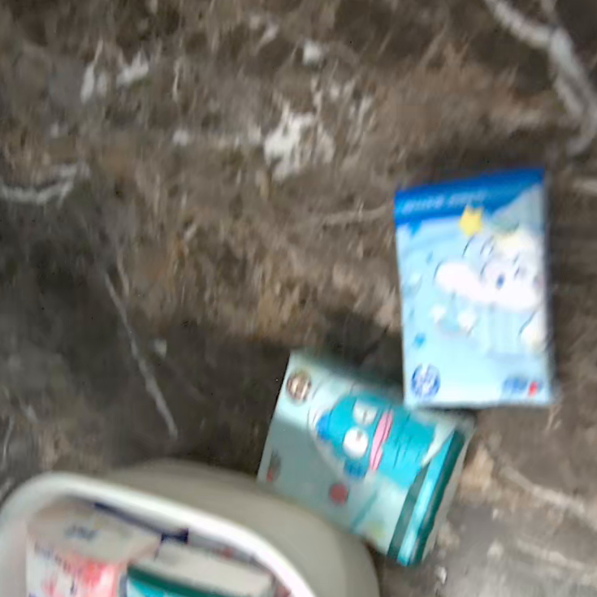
Question: If you read the photo like a line of English text, does the white-and-blue pack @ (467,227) come after or before the middle?
Answer: after

Question: If the goal is to get the white-and-blue pack nearer the photo's vertical midline, should I tap its right or left side?
Answer: right

